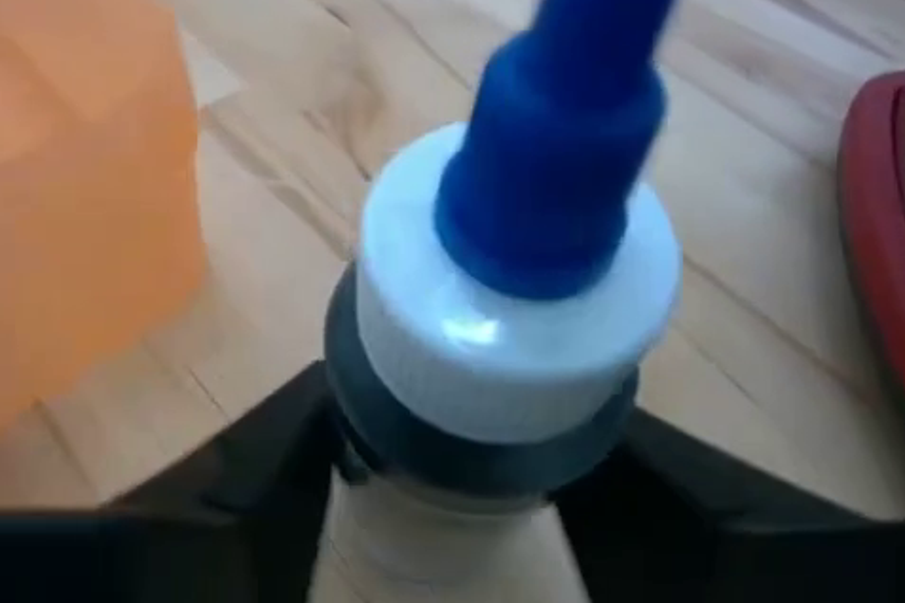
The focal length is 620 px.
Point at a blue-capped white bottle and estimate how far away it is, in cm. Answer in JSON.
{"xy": [503, 298], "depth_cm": 6.0}
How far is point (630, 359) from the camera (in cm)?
6.1
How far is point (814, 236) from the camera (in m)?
0.171
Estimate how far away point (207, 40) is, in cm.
20.8
